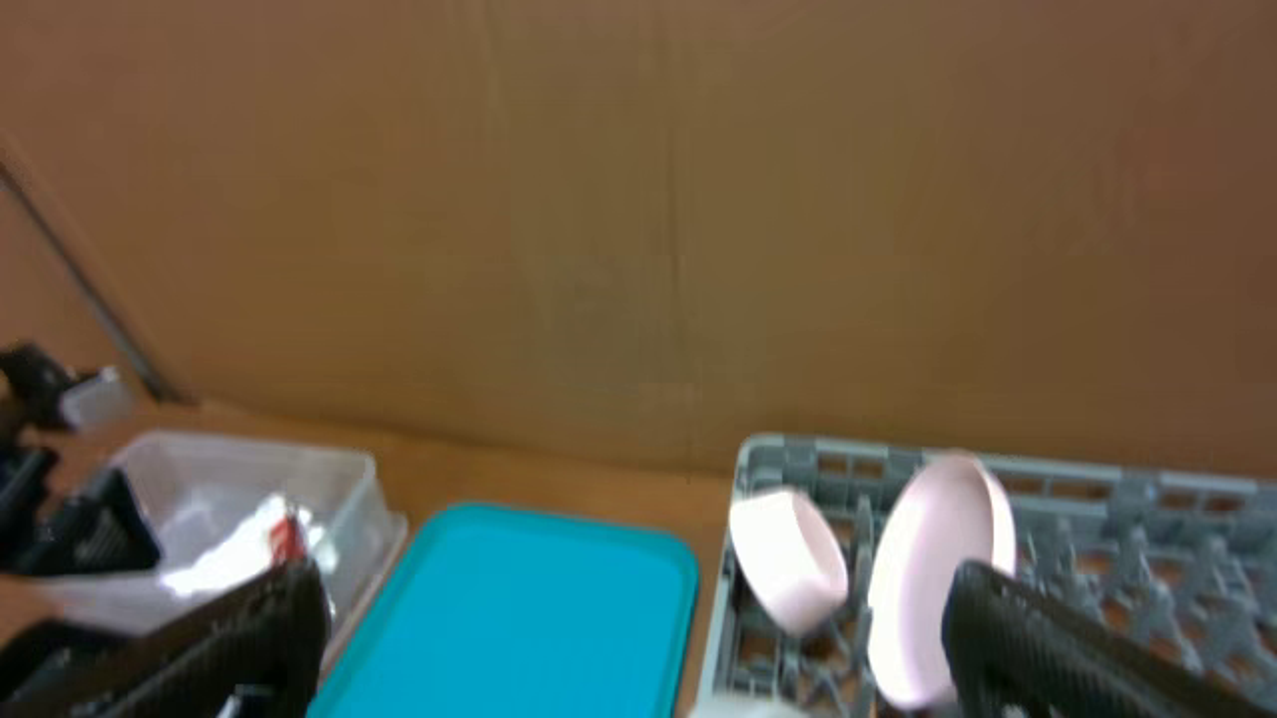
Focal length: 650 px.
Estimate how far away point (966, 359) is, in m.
0.567
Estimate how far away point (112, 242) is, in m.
0.801
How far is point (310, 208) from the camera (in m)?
0.667
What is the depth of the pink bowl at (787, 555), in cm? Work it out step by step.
Actual size ~ 10.9 cm
Edges: (757, 492), (822, 621)
Size in pixels = sqrt((822 - 757)**2 + (621 - 492)**2) = 144 px
Distance from the camera = focal length * actual size / size in pixels = 650 * 10.9 / 144 = 49.2 cm
